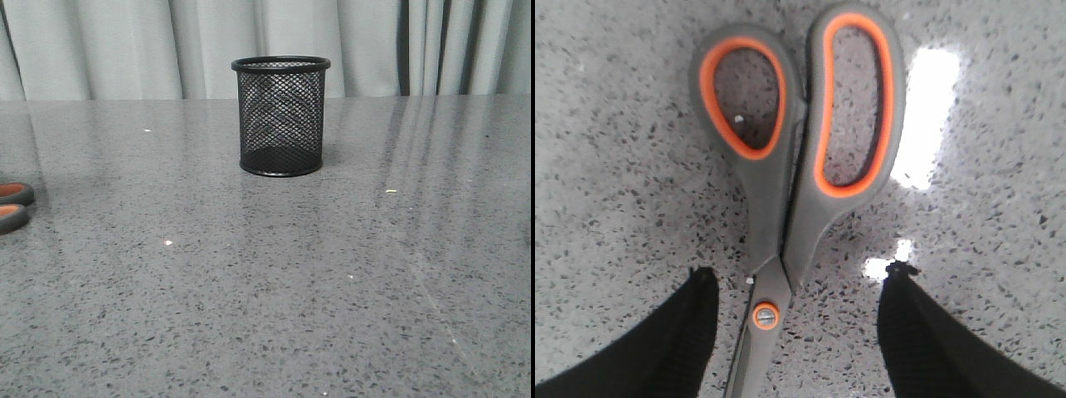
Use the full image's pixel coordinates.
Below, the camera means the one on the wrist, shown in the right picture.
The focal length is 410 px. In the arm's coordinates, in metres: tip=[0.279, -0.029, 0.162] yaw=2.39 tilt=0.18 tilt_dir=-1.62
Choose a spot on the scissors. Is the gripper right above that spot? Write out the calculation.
Scissors: pixel (768, 193)
Where the gripper would land: (810, 247)
Gap right in the picture ≈ -0.016 m
Gap up in the picture ≈ 0.020 m
Picture right, in the arm's axes = (cos(yaw), sin(yaw)) = (cos(2.39), sin(2.39)) = (-0.731, 0.683)
Picture up, in the arm's axes = (-sin(yaw), cos(yaw)) = (-0.683, -0.731)
Move = gap right · picture right + gap up · picture up = -0.016 · (-0.731, 0.683) + 0.020 · (-0.683, -0.731) = (-0.002, -0.026) m
Target = tip + move = (0.279, -0.029) + (-0.002, -0.026) = (0.277, -0.055) m
Distance to move = √((-0.002)² + (-0.026)²) = 0.026 m
Lined up (within 0.02 m)? 0.026 ≥ 0.02, so no
